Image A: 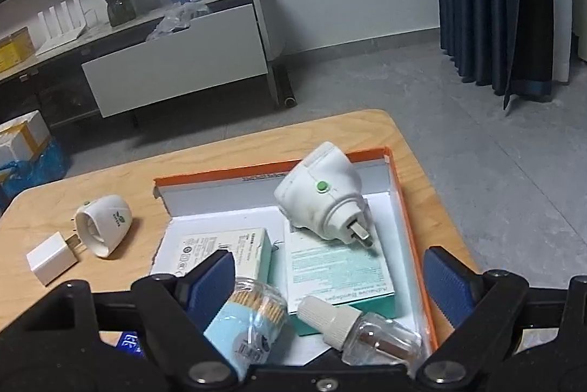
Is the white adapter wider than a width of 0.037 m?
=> yes
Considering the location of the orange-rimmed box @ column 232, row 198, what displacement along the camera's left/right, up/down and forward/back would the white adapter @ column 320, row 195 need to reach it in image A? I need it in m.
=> left: 0.084, then down: 0.012, then forward: 0.105
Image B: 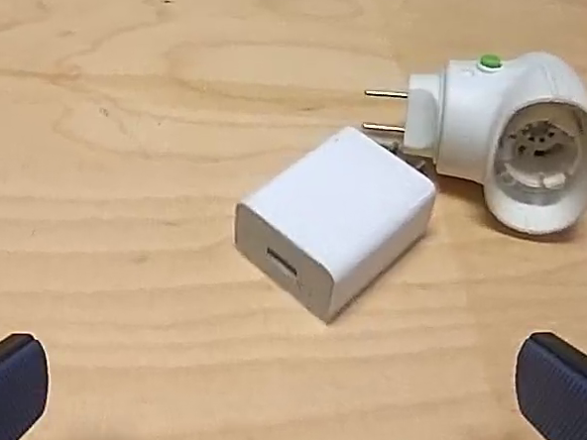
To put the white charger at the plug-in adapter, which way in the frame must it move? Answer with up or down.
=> up
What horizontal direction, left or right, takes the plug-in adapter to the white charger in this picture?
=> left
